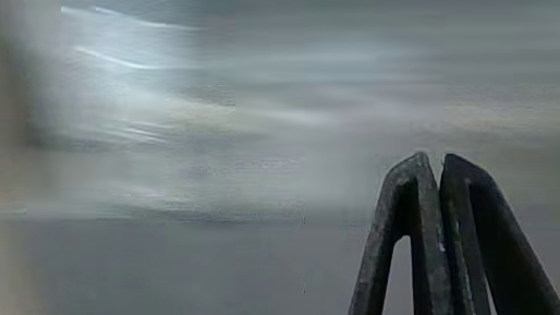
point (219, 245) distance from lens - 38.3 cm.
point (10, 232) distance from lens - 38.5 cm.
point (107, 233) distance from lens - 38.6 cm.
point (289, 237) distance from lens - 37.3 cm.
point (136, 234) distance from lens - 38.6 cm.
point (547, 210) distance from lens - 37.9 cm.
